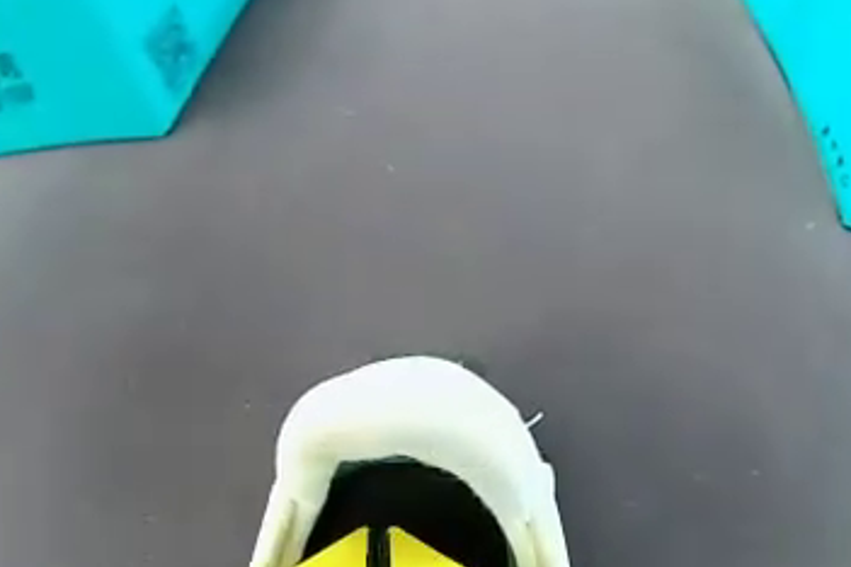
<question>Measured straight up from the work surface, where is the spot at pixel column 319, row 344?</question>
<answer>It's 0.000 m up.</answer>
